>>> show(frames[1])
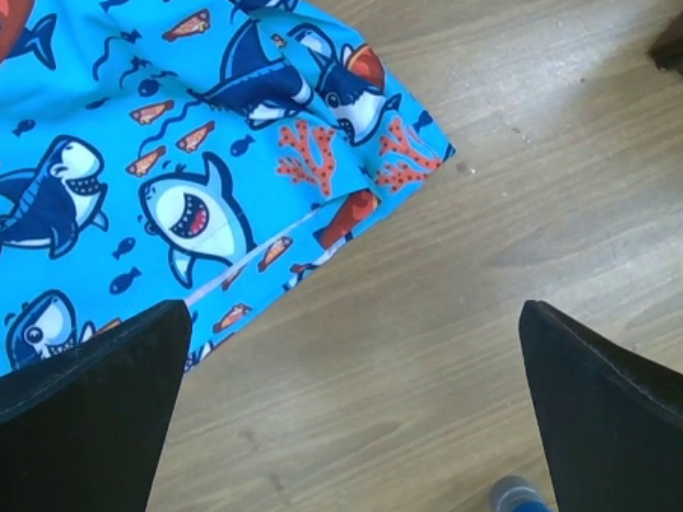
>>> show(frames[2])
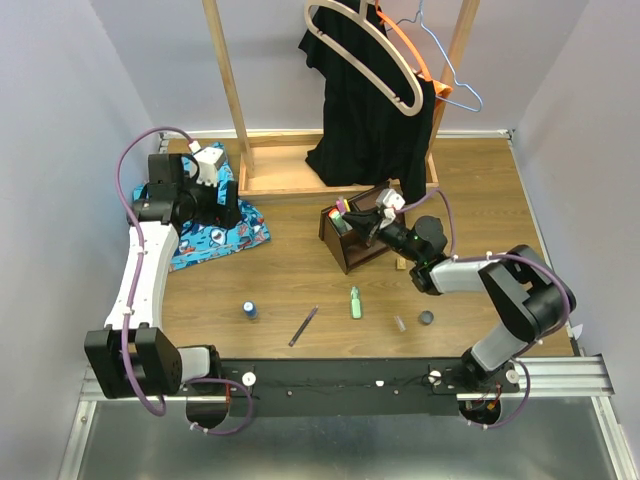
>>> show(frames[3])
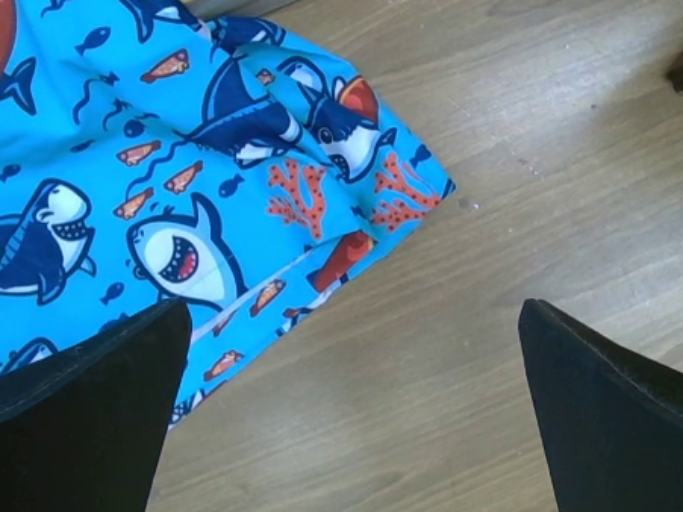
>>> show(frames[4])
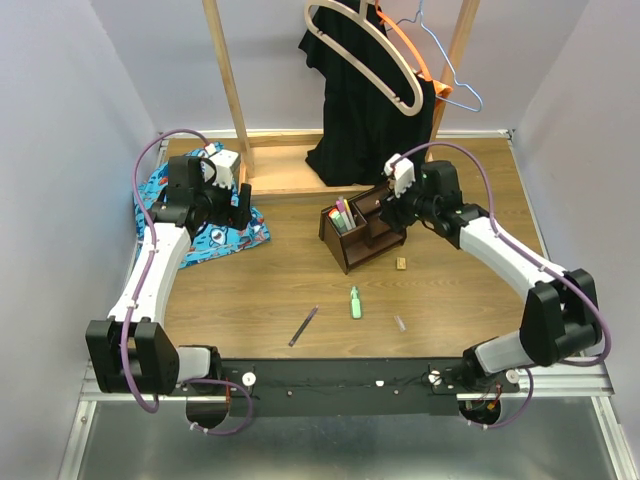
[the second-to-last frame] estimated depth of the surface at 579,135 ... 31.4 cm.
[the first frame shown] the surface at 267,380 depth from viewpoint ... 34.1 cm.
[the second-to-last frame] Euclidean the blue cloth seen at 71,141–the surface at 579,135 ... 26.3 cm.
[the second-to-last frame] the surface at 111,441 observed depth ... 11.2 cm.
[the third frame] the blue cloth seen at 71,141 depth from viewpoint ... 29.7 cm.
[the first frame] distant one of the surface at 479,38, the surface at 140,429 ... The surface at 479,38.
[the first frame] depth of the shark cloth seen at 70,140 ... 32.3 cm.
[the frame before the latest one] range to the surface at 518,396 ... 32.4 cm.
